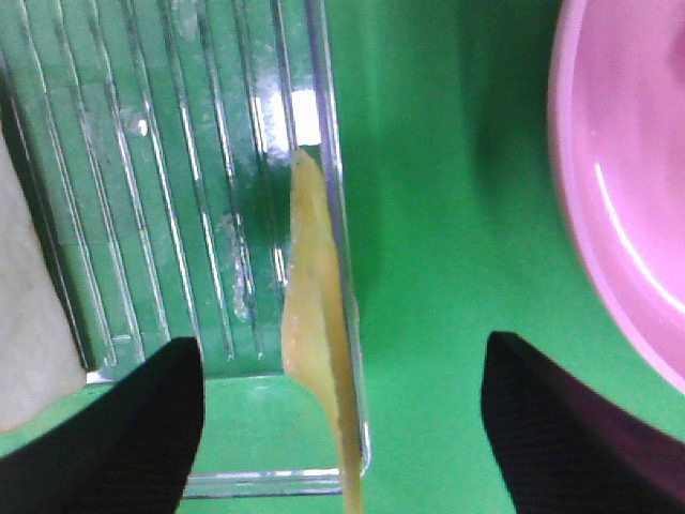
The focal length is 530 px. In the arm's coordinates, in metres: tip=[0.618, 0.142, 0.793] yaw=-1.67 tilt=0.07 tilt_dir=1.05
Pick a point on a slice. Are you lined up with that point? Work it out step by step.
Slice: pixel (41, 369)
Where the gripper would land: (348, 268)
Offset right in the image ≈ -0.099 m
Offset up in the image ≈ -0.030 m
Image right, in the arm's axes = (cos(yaw), sin(yaw)) = (cos(-1.67), sin(-1.67)) = (-0.099, -0.995)
Image up, in the arm's axes = (-sin(yaw), cos(yaw)) = (0.995, -0.099)
Move = offset right · image right + offset up · image up = -0.099 · (-0.099, -0.995) + (-0.030) · (0.995, -0.099) = (-0.020, 0.101) m
New position = tip + move = (0.618, 0.142) + (-0.020, 0.101) = (0.598, 0.243) m
Distance to move = √((-0.020)² + 0.101²) = 0.103 m
Lined up (within 0.02 m)? 0.103 ≥ 0.02, so no
